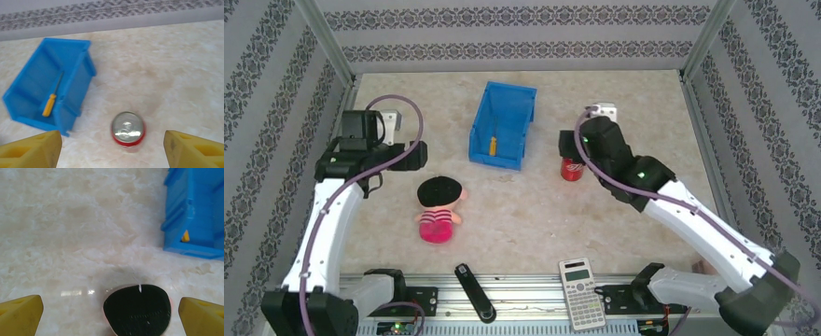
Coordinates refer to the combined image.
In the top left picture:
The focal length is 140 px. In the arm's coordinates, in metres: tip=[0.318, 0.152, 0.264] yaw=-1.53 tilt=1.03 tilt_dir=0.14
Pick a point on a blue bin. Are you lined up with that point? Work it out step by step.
Blue bin: at (75, 75)
Spot straight below the gripper: (131, 161)
Error right in the image ≈ -0.110 m
Error up in the image ≈ 0.172 m
Image right, in the arm's axes = (cos(yaw), sin(yaw)) = (cos(-1.53), sin(-1.53)) = (0.041, -0.999)
Image up, in the arm's axes = (-sin(yaw), cos(yaw)) = (0.999, 0.041)
Move = error right · image right + error up · image up = -0.110 · (0.041, -0.999) + 0.172 · (0.999, 0.041) = (0.167, 0.117) m
Target = tip + move = (0.318, 0.152) + (0.167, 0.117) = (0.485, 0.269) m
Length of the move = √(0.167² + 0.117²) = 0.204 m
Lined up (within 0.02 m)? 0.204 ≥ 0.02, so no
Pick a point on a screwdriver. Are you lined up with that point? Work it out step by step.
Screwdriver: at (49, 104)
Spot straight below the gripper: (131, 161)
Error right in the image ≈ -0.221 m
Error up in the image ≈ 0.148 m
Image right, in the arm's axes = (cos(yaw), sin(yaw)) = (cos(-1.53), sin(-1.53)) = (0.041, -0.999)
Image up, in the arm's axes = (-sin(yaw), cos(yaw)) = (0.999, 0.041)
Move = error right · image right + error up · image up = -0.221 · (0.041, -0.999) + 0.148 · (0.999, 0.041) = (0.139, 0.227) m
Target = tip + move = (0.318, 0.152) + (0.139, 0.227) = (0.457, 0.379) m
Length of the move = √(0.139² + 0.227²) = 0.266 m
Lined up (within 0.02 m)? 0.266 ≥ 0.02, so no
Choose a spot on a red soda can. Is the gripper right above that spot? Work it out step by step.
Red soda can: at (127, 130)
Spot straight below the gripper: (131, 161)
Error right in the image ≈ 0.003 m
Error up in the image ≈ 0.041 m
Image right, in the arm's axes = (cos(yaw), sin(yaw)) = (cos(-1.53), sin(-1.53)) = (0.041, -0.999)
Image up, in the arm's axes = (-sin(yaw), cos(yaw)) = (0.999, 0.041)
Move = error right · image right + error up · image up = 0.003 · (0.041, -0.999) + 0.041 · (0.999, 0.041) = (0.041, -0.001) m
Target = tip + move = (0.318, 0.152) + (0.041, -0.001) = (0.359, 0.151) m
Length of the move = √(0.041² + (-0.001)²) = 0.041 m
Lined up (within 0.02 m)? 0.041 ≥ 0.02, so no
